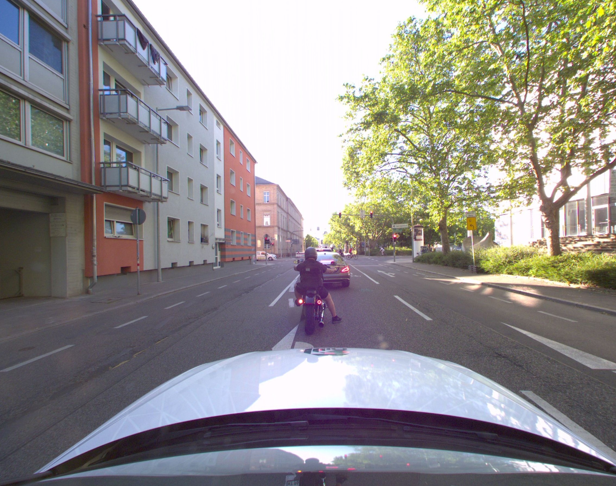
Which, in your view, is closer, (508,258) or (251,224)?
(508,258)

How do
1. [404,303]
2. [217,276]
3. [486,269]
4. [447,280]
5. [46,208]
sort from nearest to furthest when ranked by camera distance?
[404,303]
[46,208]
[447,280]
[486,269]
[217,276]

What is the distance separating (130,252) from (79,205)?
9.04 ft

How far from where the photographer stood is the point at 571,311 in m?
6.08

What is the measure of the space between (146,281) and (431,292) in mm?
12847

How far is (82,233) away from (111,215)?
1655mm

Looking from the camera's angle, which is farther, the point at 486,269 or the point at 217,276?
the point at 217,276

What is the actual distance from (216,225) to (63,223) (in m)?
11.8

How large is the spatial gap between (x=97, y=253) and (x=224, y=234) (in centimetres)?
1245

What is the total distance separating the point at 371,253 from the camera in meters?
54.4

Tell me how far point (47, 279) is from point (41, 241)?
4.37ft

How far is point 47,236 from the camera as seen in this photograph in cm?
959

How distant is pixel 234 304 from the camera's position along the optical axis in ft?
25.4

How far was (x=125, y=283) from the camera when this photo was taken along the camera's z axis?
38.8 ft

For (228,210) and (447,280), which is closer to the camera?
(447,280)

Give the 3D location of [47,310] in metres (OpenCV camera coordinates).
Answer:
(-7.16, 1.85, 7.67)

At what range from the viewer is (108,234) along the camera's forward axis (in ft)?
36.9

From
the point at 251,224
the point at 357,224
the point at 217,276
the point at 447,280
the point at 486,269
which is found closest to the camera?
the point at 447,280

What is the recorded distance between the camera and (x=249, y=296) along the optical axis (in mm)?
9139

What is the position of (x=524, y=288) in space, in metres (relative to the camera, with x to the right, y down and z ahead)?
(7.71, 1.61, 8.89)

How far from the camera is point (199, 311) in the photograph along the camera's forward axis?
7.22 metres

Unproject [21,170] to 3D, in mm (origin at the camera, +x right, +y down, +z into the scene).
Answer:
(-7292, -1814, 7188)

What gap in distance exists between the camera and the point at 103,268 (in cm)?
1049
